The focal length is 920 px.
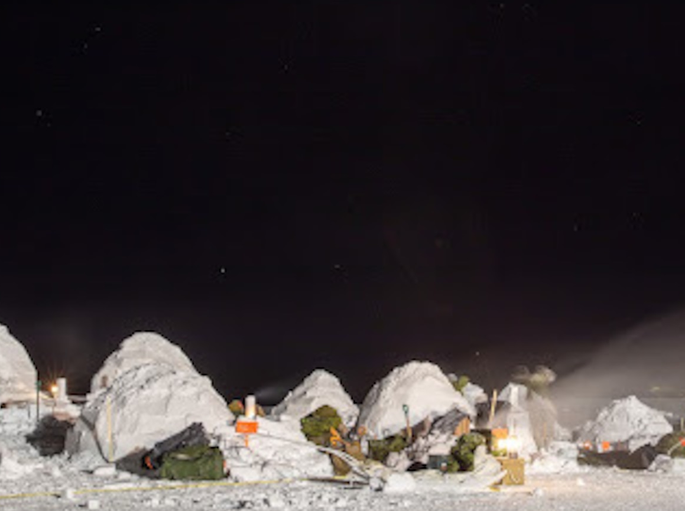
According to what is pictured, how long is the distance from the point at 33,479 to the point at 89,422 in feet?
11.0

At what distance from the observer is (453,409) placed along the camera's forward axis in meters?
26.8

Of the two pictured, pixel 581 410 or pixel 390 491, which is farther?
pixel 581 410

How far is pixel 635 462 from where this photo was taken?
26421mm

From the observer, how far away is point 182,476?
1807 centimetres

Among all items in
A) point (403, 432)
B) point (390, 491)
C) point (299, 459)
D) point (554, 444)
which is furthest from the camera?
point (554, 444)

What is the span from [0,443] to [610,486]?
13.5 meters

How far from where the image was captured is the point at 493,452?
1932cm

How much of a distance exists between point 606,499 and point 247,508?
20.0ft

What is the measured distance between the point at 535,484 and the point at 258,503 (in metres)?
7.74

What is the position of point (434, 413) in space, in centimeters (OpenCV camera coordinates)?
(265, 449, 2668)

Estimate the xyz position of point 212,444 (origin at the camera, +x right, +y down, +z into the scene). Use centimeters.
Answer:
(-263, 384, 1930)

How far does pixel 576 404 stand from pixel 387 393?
2632 cm

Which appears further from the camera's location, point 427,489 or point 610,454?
point 610,454

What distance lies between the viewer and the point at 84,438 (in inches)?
808

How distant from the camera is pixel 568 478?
21319 mm

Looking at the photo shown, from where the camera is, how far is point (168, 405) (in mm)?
20316

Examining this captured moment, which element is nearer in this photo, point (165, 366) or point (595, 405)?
point (165, 366)

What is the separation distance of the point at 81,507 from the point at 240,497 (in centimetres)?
237

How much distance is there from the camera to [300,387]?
37184 mm

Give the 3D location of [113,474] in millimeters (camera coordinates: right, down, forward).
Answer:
(-4441, 4242, 18546)

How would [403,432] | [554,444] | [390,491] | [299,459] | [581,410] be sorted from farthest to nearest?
[581,410], [554,444], [403,432], [299,459], [390,491]

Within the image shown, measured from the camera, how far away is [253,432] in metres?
17.9
